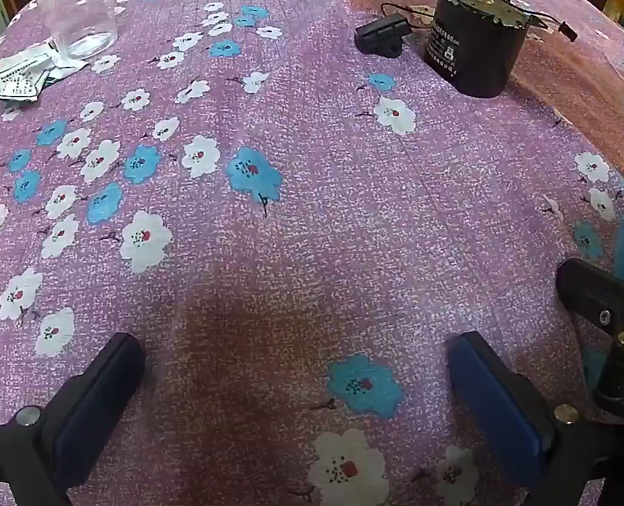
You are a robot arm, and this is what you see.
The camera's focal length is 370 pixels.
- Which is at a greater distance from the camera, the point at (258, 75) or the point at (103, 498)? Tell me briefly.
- Farther: the point at (258, 75)
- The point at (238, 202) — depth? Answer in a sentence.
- It's roughly 14.2cm from the lens.
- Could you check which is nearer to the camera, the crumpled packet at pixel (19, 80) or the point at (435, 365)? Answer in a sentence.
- The point at (435, 365) is the nearer one.
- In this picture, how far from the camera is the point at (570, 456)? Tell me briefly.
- Approximately 4.8cm.
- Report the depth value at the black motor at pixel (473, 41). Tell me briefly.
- Around 16.1cm.
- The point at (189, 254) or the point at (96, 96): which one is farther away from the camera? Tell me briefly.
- the point at (96, 96)
